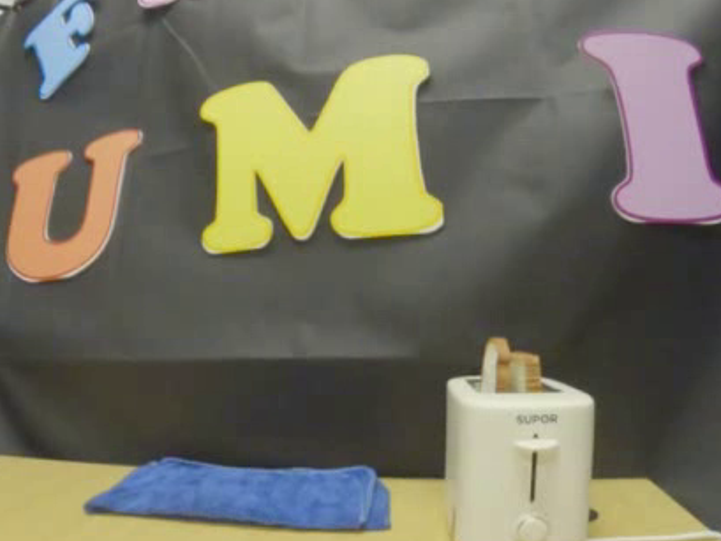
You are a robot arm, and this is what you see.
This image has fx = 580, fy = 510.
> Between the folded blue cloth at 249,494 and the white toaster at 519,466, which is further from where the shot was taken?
the folded blue cloth
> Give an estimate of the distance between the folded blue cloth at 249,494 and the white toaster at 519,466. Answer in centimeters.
33.1 cm
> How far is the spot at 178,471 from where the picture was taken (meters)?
0.677 m
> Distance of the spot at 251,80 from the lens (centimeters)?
87.8 cm
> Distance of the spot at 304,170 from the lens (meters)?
0.805 m
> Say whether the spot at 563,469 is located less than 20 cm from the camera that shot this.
no
